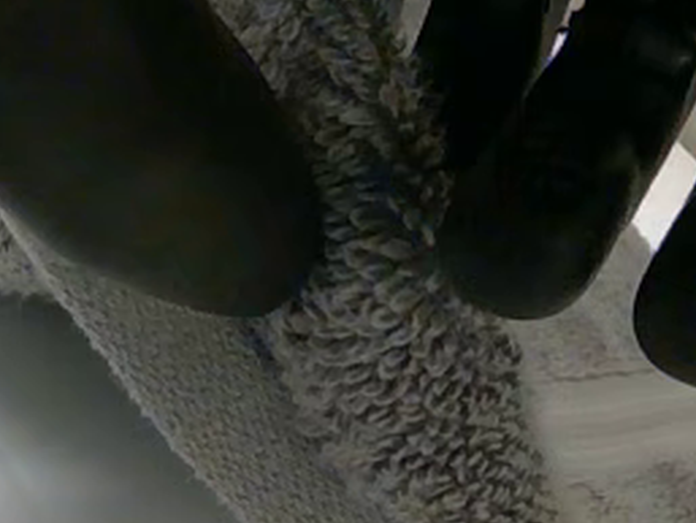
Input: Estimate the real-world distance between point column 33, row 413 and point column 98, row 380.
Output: Roughly 0.8 in.
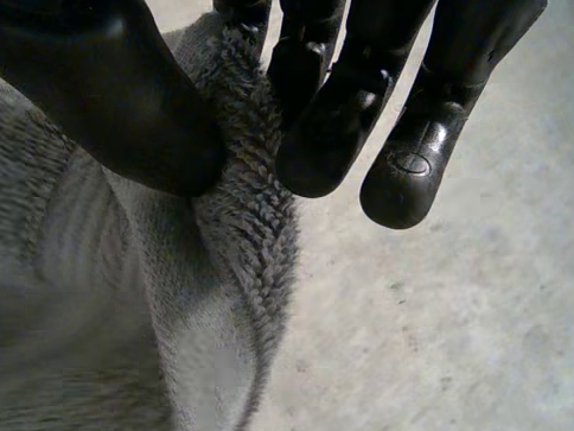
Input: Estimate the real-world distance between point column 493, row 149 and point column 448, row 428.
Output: Roughly 17.6 in.
